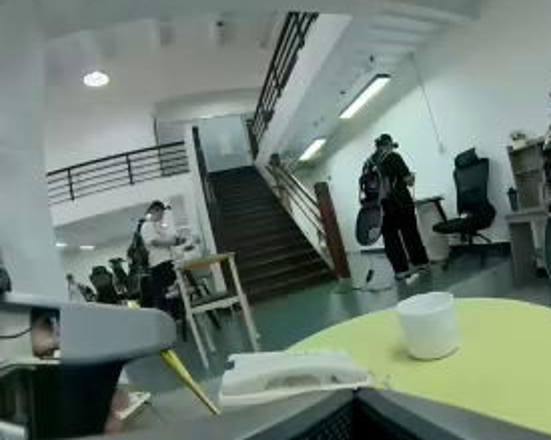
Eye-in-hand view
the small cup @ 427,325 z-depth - 0.432 m
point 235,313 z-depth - 3.489 m
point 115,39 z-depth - 6.668 m
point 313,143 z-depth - 5.982 m
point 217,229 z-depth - 3.769 m
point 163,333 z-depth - 0.193 m
